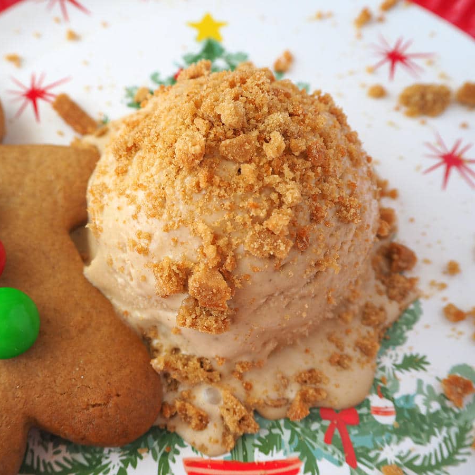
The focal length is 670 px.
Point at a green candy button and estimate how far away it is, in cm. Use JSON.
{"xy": [2, 323], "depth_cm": 12.0}
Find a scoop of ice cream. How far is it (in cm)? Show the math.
Position in the image: (230, 213)
Endpoints: (129, 320), (336, 107)
Size in the image = √((336 − 129)² + (320 − 107)²) = 297 px
Real size ≈ 5.3 cm
Depth = focal length × real size / size in the image = 670 × 5.3 / 297 = 12.0 cm
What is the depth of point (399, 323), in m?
0.141
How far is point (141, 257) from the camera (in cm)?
12.3
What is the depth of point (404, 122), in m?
0.158
